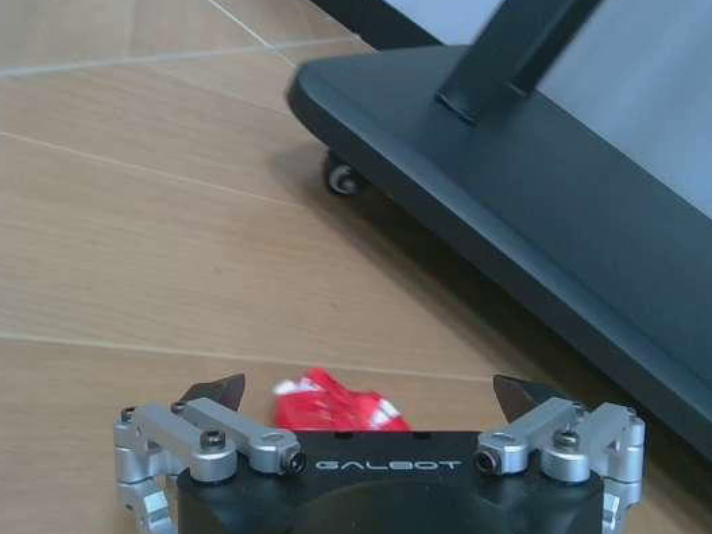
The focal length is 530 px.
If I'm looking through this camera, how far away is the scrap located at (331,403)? Roughly 238 mm.
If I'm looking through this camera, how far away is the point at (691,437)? Roughly 311 mm.
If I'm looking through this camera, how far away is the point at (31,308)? Roughly 232 mm.
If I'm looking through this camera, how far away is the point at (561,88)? Roughly 682 mm.
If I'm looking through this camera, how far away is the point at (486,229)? Roughly 326 mm.
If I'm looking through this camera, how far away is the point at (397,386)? Roughly 312 mm.
